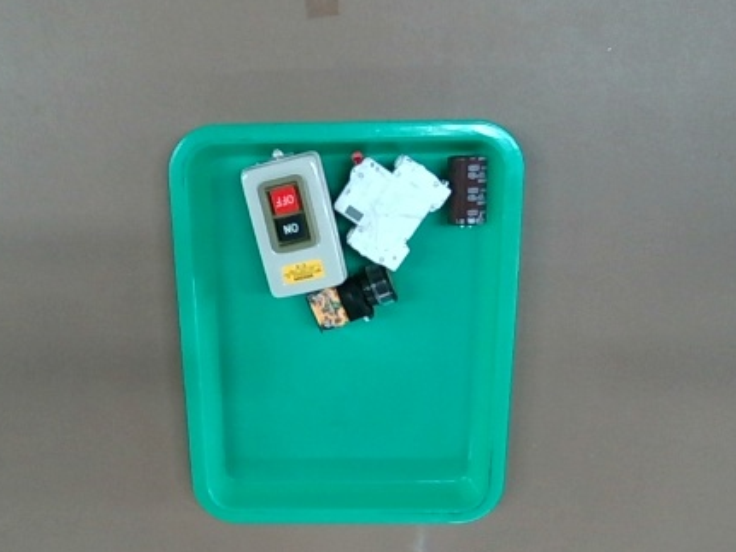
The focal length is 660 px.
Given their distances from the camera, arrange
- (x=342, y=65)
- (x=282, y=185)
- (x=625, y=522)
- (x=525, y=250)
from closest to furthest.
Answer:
(x=282, y=185)
(x=342, y=65)
(x=525, y=250)
(x=625, y=522)

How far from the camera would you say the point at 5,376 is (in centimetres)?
54.5

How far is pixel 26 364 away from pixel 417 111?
1.272 ft

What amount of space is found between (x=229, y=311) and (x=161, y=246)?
76 millimetres

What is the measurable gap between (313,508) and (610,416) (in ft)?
0.875

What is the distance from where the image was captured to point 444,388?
22.17 inches

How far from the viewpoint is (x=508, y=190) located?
0.503 meters

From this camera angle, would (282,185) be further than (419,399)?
No

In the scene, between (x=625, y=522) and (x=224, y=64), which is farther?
(x=625, y=522)

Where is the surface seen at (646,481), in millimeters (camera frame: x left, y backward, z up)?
(-244, -592, -181)

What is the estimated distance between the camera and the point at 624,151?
20.80 inches

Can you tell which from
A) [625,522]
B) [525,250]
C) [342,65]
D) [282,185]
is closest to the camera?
[282,185]

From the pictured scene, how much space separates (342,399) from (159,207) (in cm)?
21.9

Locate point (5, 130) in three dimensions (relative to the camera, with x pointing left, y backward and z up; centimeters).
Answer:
(28.4, -50.1, 11.4)

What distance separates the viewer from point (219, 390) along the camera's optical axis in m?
0.549

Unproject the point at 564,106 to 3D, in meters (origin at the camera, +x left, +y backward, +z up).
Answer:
(-0.146, -0.519, 0.126)

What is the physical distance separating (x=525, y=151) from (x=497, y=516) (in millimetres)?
320

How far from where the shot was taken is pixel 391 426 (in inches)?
22.40

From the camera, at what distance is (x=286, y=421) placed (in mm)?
564

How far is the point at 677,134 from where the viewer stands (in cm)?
52.7

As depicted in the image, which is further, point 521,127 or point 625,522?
point 625,522

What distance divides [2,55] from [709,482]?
26.90 inches

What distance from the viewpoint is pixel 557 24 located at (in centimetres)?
50.6
